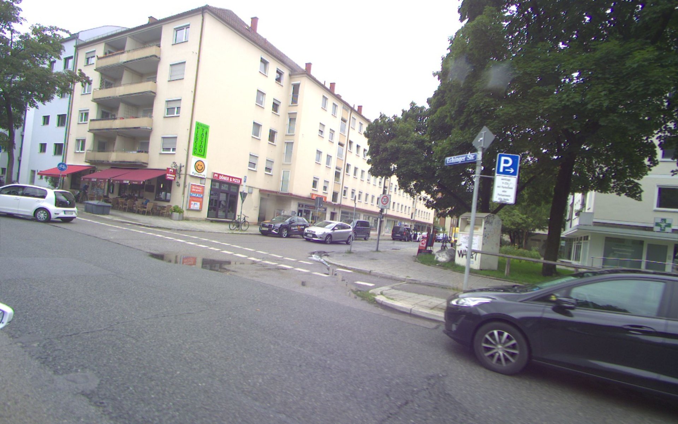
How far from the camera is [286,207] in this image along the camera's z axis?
109 ft

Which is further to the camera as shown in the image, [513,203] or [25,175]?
[25,175]

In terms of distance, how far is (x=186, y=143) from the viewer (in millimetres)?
25503

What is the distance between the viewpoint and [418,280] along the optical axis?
10.4m

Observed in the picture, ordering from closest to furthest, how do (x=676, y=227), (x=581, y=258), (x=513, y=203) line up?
(x=513, y=203)
(x=676, y=227)
(x=581, y=258)

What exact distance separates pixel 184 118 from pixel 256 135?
257 inches

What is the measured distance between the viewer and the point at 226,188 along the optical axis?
28.4 metres

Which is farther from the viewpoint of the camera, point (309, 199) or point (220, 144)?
point (309, 199)

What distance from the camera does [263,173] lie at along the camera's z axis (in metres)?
31.8

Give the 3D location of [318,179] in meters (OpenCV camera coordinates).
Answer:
(-2.30, -4.23, 36.72)

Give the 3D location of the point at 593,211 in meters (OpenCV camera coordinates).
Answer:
(16.57, -0.61, 22.82)

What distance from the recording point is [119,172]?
28.2 meters

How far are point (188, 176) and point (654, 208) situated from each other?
3054 cm

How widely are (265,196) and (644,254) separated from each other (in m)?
28.2

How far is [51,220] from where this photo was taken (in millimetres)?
14813

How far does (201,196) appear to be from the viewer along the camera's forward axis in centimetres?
2608

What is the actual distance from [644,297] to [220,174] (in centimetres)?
2689

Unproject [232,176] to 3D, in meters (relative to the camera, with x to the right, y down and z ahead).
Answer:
(-8.85, -3.56, 28.61)

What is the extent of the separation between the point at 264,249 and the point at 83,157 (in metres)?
29.1

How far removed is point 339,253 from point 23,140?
148 feet

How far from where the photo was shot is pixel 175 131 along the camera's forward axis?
26273mm

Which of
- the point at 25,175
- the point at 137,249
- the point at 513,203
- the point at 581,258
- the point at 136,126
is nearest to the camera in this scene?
the point at 513,203
